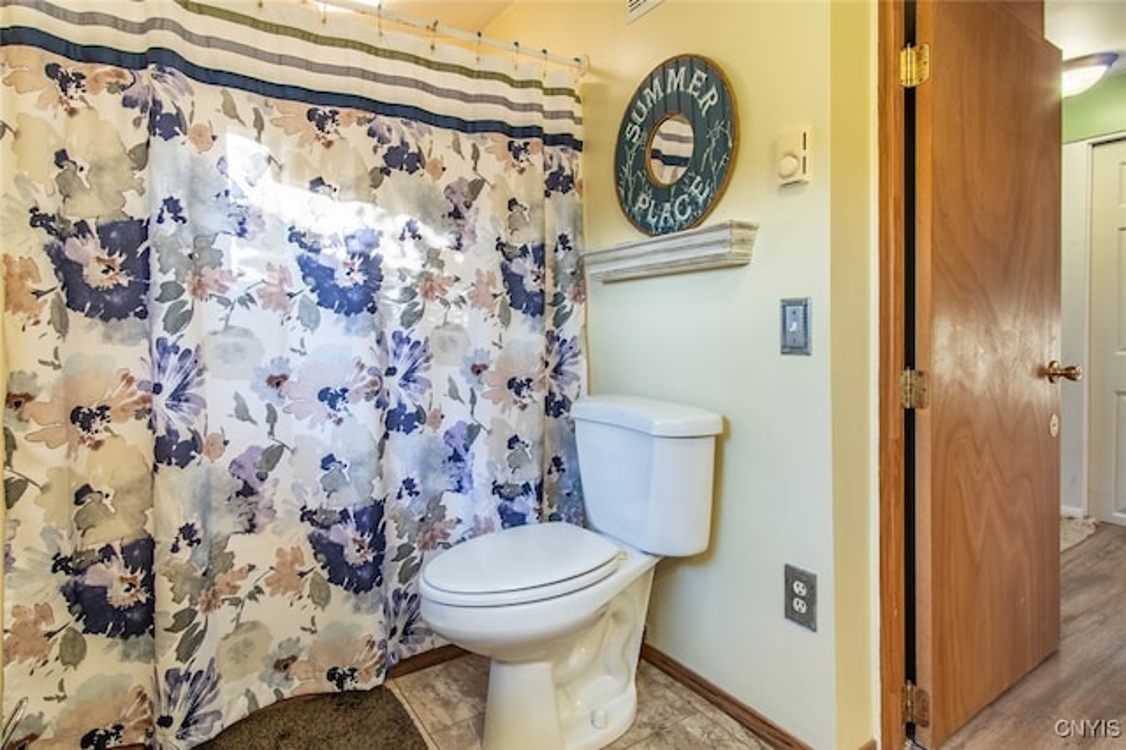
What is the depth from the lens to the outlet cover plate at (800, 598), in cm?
136.6
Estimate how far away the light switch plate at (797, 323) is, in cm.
134.0
